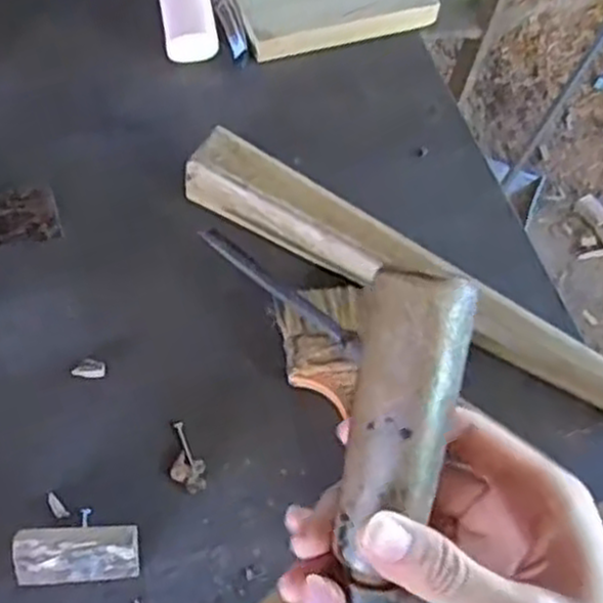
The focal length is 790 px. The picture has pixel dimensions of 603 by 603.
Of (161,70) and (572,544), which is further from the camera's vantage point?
(161,70)

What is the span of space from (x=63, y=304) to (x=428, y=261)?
261 mm

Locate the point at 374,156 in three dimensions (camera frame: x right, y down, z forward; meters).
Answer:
(0.060, -0.121, 0.656)

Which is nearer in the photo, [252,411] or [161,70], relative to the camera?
[252,411]

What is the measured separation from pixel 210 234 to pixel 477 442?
331 millimetres

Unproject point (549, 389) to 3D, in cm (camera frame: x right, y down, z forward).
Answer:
(17.0, 6.1, 54.9)

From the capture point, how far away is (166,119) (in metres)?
0.650

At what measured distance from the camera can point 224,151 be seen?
1.897ft

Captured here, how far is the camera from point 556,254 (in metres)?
1.573

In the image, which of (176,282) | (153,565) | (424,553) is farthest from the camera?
(176,282)

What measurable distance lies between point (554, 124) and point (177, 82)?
4.184 ft

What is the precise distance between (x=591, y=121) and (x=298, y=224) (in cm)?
139.5

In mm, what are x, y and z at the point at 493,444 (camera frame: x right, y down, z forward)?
(67, 50, 276)

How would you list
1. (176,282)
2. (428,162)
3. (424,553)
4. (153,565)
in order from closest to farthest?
(424,553) → (153,565) → (176,282) → (428,162)

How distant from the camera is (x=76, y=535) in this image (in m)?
0.450

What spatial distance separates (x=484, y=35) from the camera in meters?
1.457

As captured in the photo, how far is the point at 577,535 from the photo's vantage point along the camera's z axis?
0.860 ft

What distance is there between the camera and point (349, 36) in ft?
2.302

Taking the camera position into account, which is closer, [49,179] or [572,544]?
[572,544]

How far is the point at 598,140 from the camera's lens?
1.739 meters

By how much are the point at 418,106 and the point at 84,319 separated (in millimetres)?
339

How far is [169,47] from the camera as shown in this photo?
0.670m

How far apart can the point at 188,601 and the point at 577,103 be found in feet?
5.238
